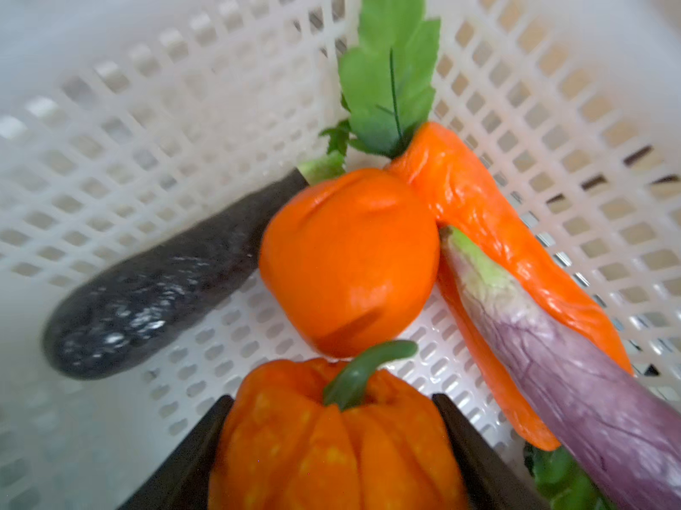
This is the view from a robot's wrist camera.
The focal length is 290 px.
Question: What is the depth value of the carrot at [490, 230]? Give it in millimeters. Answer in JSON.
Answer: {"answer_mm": 114}

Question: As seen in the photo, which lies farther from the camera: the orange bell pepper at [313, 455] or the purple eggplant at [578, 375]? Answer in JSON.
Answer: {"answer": "purple eggplant"}

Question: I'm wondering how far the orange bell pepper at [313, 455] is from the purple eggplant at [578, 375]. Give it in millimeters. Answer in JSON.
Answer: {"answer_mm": 90}

